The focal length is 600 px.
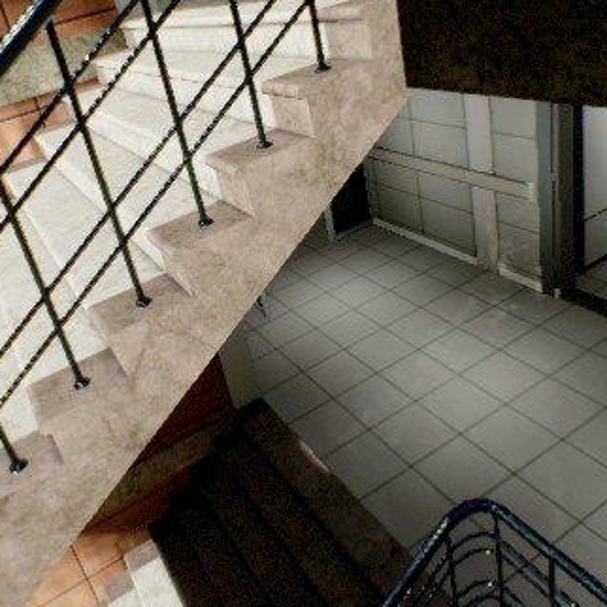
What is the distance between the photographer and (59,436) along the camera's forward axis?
1826 mm

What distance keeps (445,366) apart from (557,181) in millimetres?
1956

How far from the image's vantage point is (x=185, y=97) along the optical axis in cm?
270

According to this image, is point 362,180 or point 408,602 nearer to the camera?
point 408,602

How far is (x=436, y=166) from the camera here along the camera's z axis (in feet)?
22.4

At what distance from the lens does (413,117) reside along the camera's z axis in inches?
269

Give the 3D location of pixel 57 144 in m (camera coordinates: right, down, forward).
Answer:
(-1.47, -0.95, 3.35)

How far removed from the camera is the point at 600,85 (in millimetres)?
1497

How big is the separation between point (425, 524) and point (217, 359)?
2.09m

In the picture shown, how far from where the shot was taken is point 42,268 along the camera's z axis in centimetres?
272

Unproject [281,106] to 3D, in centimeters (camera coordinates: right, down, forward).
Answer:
(-8, -68, 200)

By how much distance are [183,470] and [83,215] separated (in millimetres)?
3529

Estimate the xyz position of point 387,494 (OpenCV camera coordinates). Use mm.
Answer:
(567, 1343, 4719)

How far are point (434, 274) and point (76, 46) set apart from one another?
471 cm

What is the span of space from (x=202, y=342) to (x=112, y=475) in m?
0.52

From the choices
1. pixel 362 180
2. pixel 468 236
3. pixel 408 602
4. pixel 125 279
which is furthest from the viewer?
pixel 362 180

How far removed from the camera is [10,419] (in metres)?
2.10

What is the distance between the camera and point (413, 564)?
3.31 meters

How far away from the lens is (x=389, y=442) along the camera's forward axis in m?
5.13

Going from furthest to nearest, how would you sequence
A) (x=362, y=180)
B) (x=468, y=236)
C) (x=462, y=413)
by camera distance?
(x=362, y=180), (x=468, y=236), (x=462, y=413)

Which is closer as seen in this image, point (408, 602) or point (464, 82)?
point (464, 82)

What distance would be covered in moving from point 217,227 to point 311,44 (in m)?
0.83
